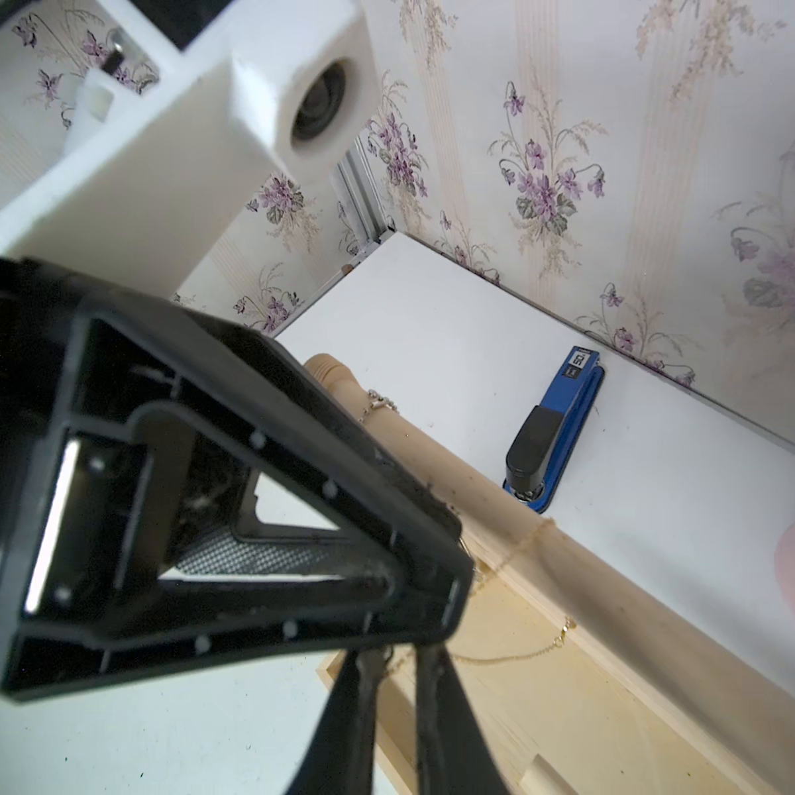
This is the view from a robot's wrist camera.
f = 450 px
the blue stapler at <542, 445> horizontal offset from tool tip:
right 0.12 m
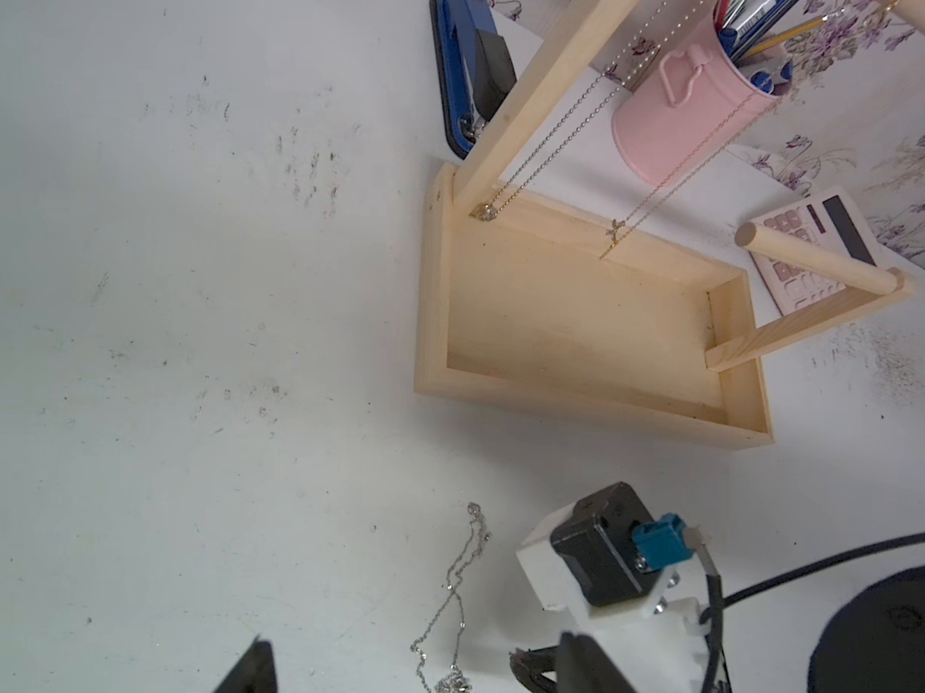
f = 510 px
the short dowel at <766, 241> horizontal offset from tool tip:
right 0.19 m
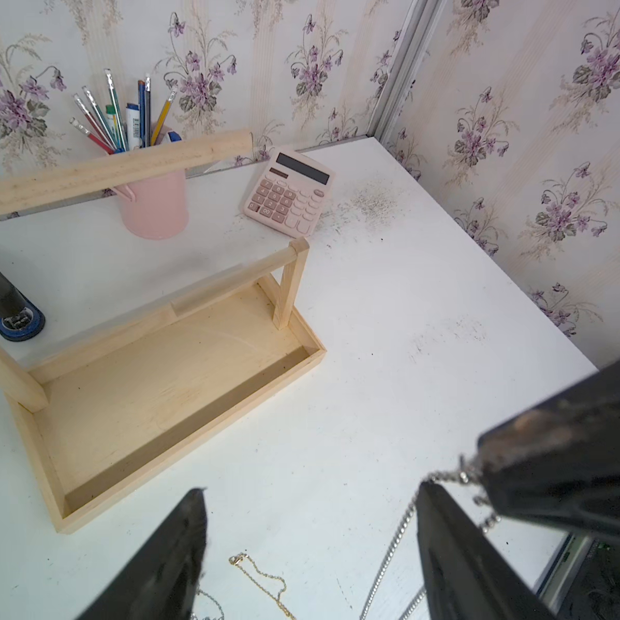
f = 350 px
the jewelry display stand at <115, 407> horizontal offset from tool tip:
left 0.22 m
